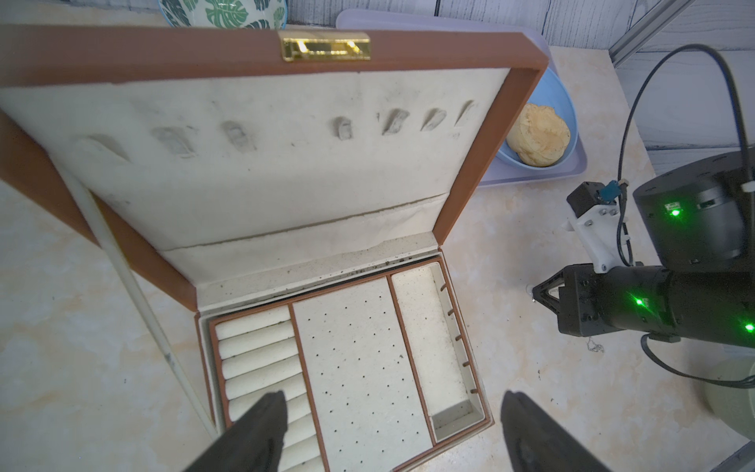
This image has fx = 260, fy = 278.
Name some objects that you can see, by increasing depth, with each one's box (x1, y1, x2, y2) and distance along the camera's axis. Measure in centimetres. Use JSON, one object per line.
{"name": "brown jewelry box", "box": [0, 26, 548, 470], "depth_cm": 18.9}
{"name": "bread roll", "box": [506, 103, 571, 167], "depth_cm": 37.7}
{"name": "purple tray", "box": [336, 9, 587, 186], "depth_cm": 39.0}
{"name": "blue plate", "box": [496, 68, 578, 170], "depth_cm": 43.7}

